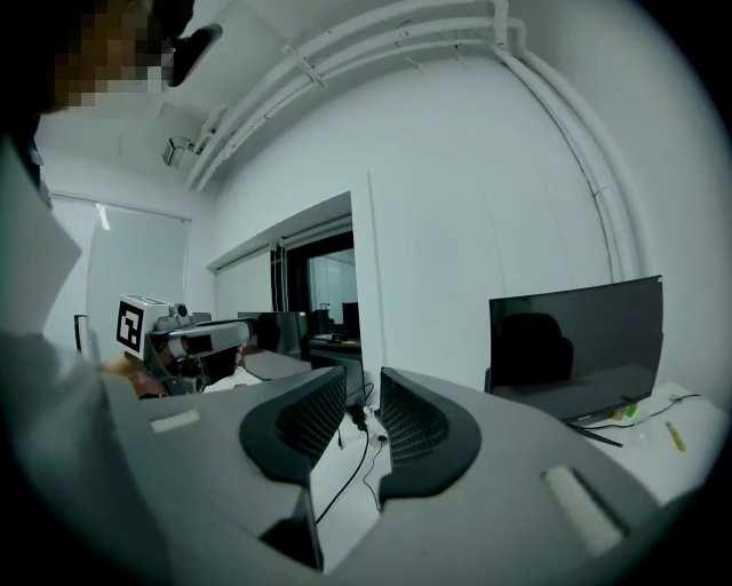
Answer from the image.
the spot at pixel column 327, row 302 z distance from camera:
104 cm
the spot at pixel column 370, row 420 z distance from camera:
56 cm
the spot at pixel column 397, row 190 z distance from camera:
67 cm
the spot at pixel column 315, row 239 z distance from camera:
107 cm
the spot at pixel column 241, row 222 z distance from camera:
120 cm
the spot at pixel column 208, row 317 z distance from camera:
113 cm
